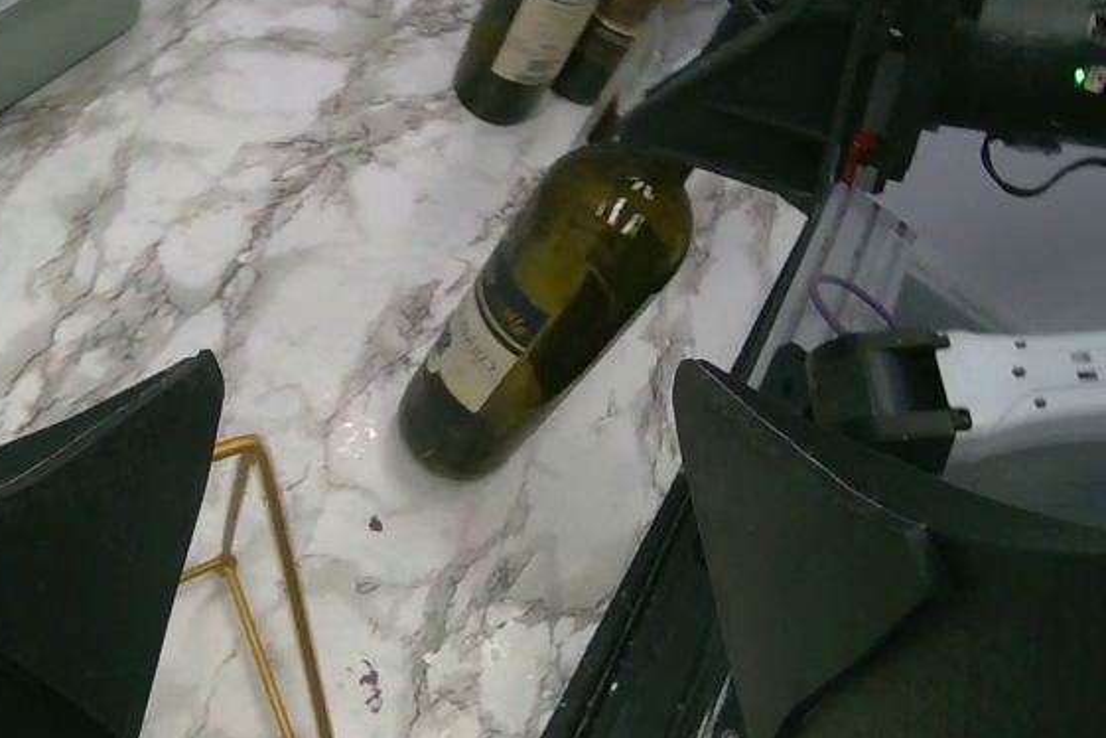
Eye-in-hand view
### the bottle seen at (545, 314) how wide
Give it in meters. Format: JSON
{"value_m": 0.068}

